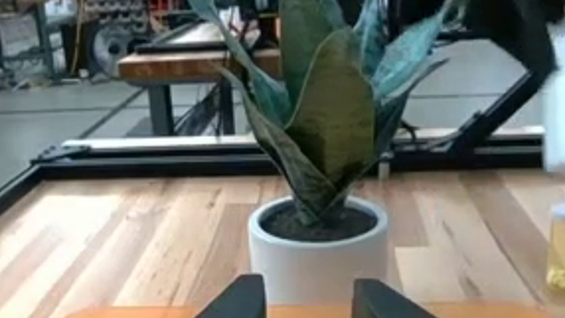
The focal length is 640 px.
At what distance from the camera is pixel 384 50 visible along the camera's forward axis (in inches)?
16.64

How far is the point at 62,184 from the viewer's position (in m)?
0.825

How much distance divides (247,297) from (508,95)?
75.8cm

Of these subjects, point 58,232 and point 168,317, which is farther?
point 58,232

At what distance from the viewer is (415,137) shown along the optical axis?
86.7 centimetres

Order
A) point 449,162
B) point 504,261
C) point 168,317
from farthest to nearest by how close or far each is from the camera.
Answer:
1. point 449,162
2. point 504,261
3. point 168,317

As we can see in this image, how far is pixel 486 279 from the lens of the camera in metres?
0.540

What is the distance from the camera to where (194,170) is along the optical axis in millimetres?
826

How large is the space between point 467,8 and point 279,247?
19.0 cm

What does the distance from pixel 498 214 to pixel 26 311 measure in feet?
1.538

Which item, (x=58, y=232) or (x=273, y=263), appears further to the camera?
(x=58, y=232)

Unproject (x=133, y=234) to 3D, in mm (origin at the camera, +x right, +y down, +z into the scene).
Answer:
(-156, 79, 659)

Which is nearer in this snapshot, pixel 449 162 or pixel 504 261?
pixel 504 261

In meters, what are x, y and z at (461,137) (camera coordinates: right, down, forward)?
(0.224, -0.026, 0.819)

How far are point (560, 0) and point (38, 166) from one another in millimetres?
660

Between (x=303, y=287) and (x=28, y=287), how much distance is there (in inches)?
12.03

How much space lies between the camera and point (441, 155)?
2.668 ft

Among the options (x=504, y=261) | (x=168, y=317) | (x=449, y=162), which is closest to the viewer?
(x=168, y=317)

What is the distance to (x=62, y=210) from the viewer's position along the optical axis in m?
0.735

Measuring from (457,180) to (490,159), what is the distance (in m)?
0.064

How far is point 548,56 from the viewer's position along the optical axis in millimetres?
401

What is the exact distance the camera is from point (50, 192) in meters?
0.800

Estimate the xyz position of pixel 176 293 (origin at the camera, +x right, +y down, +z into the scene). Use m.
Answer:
(-0.090, 0.114, 0.532)
